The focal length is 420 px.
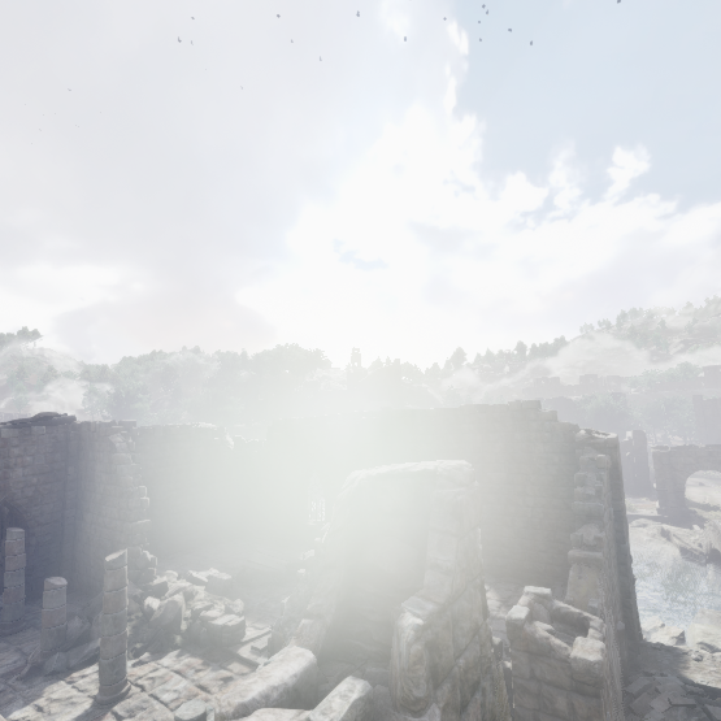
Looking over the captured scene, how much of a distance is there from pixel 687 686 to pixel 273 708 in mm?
15674

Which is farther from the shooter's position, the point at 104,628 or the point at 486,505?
the point at 486,505

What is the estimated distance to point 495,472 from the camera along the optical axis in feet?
56.2

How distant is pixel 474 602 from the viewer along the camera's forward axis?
3.11 m

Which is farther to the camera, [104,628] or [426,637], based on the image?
[104,628]

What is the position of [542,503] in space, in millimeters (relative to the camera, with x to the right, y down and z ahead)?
(7062, 5670, 16023)

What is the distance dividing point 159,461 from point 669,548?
1432 inches

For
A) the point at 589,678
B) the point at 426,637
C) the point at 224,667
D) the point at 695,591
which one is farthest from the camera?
the point at 695,591

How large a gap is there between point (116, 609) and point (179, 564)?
10.7 m

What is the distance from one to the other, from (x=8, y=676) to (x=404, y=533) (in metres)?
14.4

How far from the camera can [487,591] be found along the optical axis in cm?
1502

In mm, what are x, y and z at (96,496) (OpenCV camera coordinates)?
(-10760, 5681, 16617)

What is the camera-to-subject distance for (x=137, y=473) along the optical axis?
15860 millimetres

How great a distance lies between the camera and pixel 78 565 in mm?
16830

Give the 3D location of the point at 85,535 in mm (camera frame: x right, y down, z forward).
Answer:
(-11413, 7383, 16807)

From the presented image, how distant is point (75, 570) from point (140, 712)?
411 inches

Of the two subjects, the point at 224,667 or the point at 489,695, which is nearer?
the point at 489,695

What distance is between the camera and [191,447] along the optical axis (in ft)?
75.5

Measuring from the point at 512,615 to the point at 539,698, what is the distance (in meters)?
1.25

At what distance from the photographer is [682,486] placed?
37.0 m

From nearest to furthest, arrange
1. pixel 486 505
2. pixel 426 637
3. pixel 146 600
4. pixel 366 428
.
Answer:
pixel 426 637 < pixel 146 600 < pixel 486 505 < pixel 366 428

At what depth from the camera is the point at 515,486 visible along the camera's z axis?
16642 mm

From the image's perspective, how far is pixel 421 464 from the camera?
3688mm
